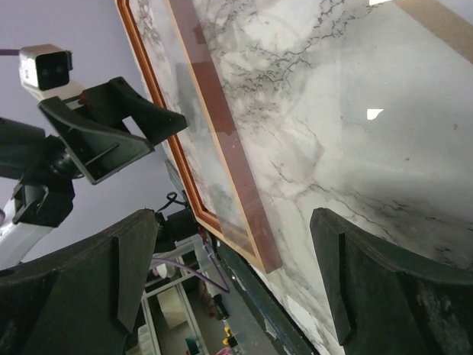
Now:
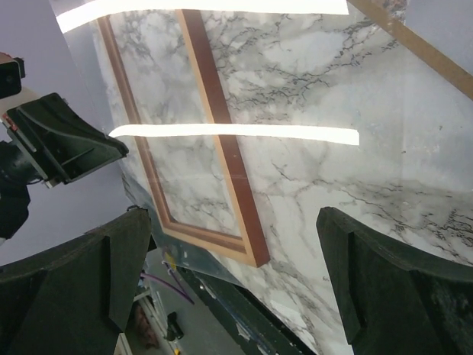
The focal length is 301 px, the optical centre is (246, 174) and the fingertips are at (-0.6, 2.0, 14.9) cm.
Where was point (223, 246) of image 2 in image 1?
[238, 244]
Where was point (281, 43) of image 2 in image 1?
[259, 14]
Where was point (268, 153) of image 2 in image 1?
[265, 149]
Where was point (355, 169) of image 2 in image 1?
[349, 174]
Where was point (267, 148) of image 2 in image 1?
[263, 143]
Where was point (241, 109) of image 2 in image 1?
[235, 97]
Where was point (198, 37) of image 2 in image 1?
[185, 15]
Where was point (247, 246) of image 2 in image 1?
[255, 250]
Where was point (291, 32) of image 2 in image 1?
out of view
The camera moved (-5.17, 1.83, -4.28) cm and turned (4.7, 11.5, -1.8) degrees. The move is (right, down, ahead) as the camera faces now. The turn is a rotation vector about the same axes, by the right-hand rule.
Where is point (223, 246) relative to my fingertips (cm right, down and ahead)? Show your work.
Same point in image 1: (238, 244)
Lens distortion: small
Without the rotation = (238, 244) rotated by (-4.7, -11.5, 1.8) degrees = (173, 272)
Shift in x = 173 - 223 = -50 px
Pixels from centre = 173 - 246 = -73 px
Depth = (focal length * move right - pixels from centre * move ahead) / shift = (301 * (-5.17) - (-73) * (-4.28)) / (-50) = (-1556.17 - 312.44) / (-50) = -1868.61 / (-50) = 37.4 cm
Right of the camera = (x - centre x) * depth / focal length = (223 - 246) * 37.4 / 301 = -2.9 cm
Down from the camera = (y - centre y) * depth / focal length = (246 - 174) * 37.4 / 301 = 8.9 cm
Offset = (right, down, depth) - fingertips = (-2.9, 8.9, 37.4) - (-0.6, 2.0, 14.9) = (-2.3, 6.9, 22.5) cm
Is that point where the fingertips would close? no
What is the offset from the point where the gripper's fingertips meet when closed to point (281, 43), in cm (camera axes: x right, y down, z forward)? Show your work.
Same point in image 1: (259, 14)
Lens distortion: small
Without the rotation = (259, 14) rotated by (-4.7, -11.5, 1.8) degrees = (203, 43)
Shift in x = 203 - 281 = -78 px
Pixels from centre = 203 - 246 = -43 px
Depth = (focal length * move right - pixels from centre * move ahead) / shift = (301 * (-5.17) - (-43) * (-4.28)) / (-78) = (-1556.17 - 184.04) / (-78) = -1740.21 / (-78) = 22.3 cm
Right of the camera = (x - centre x) * depth / focal length = (281 - 246) * 22.3 / 301 = 2.6 cm
Down from the camera = (y - centre y) * depth / focal length = (43 - 174) * 22.3 / 301 = -9.7 cm
Offset = (right, down, depth) - fingertips = (2.6, -9.7, 22.3) - (-0.6, 2.0, 14.9) = (3.2, -11.7, 7.4) cm
Is that point where the fingertips would close? no
